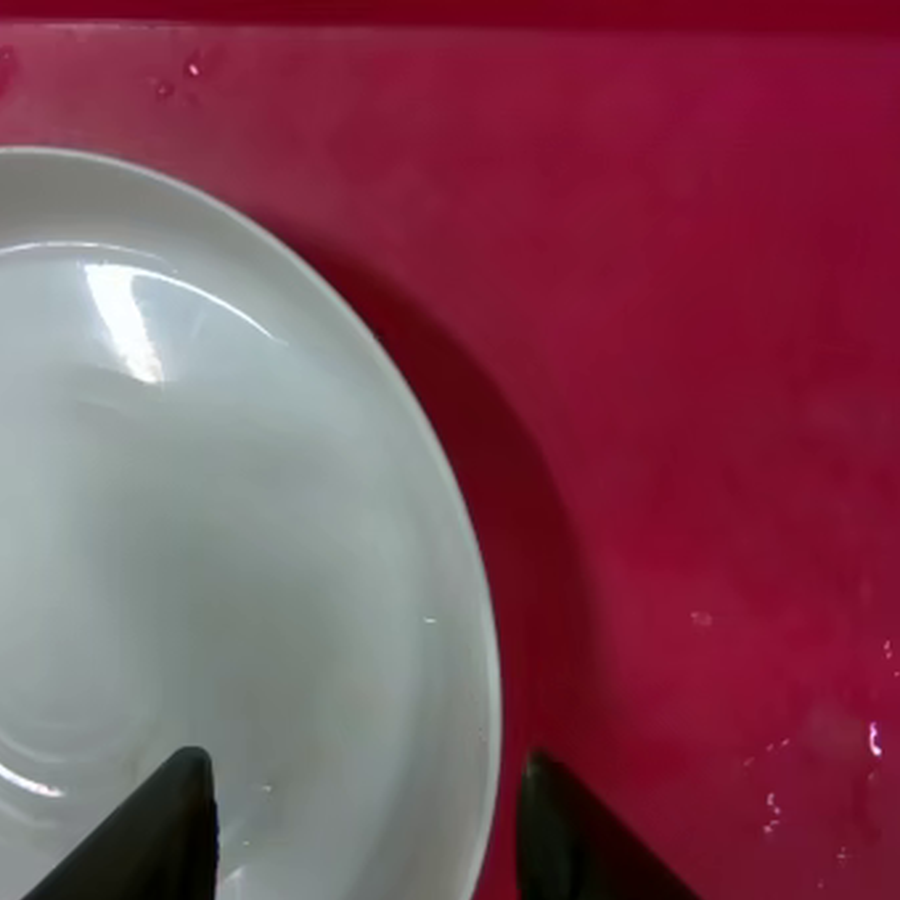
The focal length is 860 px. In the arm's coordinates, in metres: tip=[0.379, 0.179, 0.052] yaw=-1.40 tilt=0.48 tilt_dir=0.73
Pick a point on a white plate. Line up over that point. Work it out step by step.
White plate: pixel (210, 578)
Going straight down, the gripper lands at: (444, 679)
Gap right in the picture ≈ -0.045 m
Gap up in the picture ≈ 0.014 m
Picture right, in the arm's axes = (cos(yaw), sin(yaw)) = (cos(-1.40), sin(-1.40)) = (0.170, -0.985)
Picture up, in the arm's axes = (-sin(yaw), cos(yaw)) = (0.985, 0.170)
Move = gap right · picture right + gap up · picture up = -0.045 · (0.170, -0.985) + 0.014 · (0.985, 0.170) = (0.006, 0.047) m
New position = tip + move = (0.379, 0.179) + (0.006, 0.047) = (0.385, 0.226) m
Distance to move = √(0.006² + 0.047²) = 0.047 m
Lined up to begin with (within 0.02 m)? 0.047 ≥ 0.02, so no
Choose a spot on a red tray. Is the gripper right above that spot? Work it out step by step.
Red tray: pixel (771, 255)
Going straight down, the gripper lands at: (444, 679)
Gap right in the picture ≈ 0.049 m
Gap up in the picture ≈ 0.069 m
Picture right, in the arm's axes = (cos(yaw), sin(yaw)) = (cos(-1.40), sin(-1.40)) = (0.170, -0.985)
Picture up, in the arm's axes = (-sin(yaw), cos(yaw)) = (0.985, 0.170)
Move = gap right · picture right + gap up · picture up = 0.049 · (0.170, -0.985) + 0.069 · (0.985, 0.170) = (0.076, -0.037) m
New position = tip + move = (0.379, 0.179) + (0.076, -0.037) = (0.455, 0.142) m
Distance to move = √(0.076² + (-0.037)²) = 0.085 m
Lined up (within 0.02 m)? 0.085 ≥ 0.02, so no
